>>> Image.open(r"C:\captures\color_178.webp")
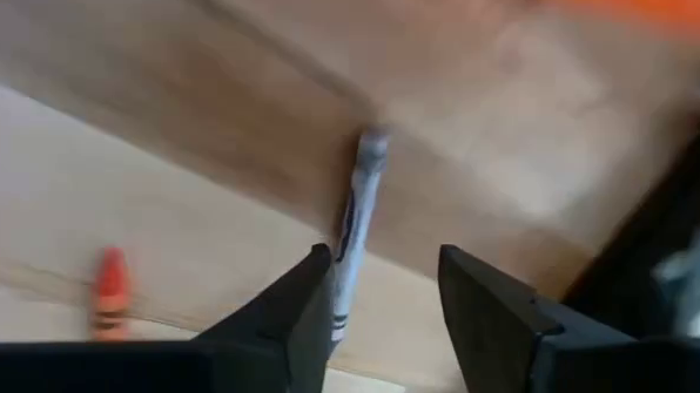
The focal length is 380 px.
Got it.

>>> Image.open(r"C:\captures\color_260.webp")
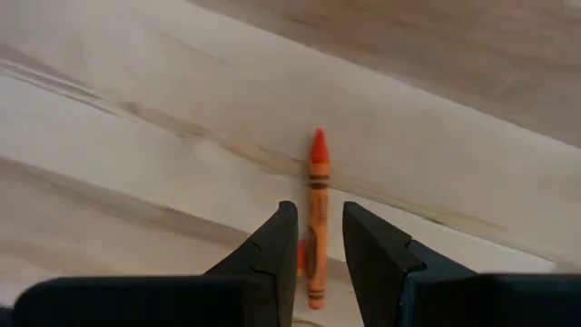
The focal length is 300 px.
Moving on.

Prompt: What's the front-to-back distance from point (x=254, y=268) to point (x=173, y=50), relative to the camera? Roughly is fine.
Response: 5 cm

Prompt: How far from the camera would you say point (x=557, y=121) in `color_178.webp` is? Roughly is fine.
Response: 14 cm

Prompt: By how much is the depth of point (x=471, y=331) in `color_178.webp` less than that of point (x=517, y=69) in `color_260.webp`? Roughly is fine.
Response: 3 cm

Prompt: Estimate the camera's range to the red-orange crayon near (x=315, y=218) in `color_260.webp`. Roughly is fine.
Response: 13 cm

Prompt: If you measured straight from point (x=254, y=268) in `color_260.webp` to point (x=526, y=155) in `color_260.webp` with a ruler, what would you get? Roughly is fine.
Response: 13 cm

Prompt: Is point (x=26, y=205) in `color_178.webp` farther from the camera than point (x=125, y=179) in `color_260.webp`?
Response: no

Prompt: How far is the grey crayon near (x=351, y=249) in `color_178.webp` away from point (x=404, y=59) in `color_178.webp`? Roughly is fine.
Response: 7 cm

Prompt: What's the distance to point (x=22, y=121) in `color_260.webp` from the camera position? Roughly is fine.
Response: 12 cm

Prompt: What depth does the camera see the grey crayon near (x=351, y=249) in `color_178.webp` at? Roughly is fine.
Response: 14 cm

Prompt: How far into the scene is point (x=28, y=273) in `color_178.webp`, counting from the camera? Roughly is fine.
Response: 11 cm

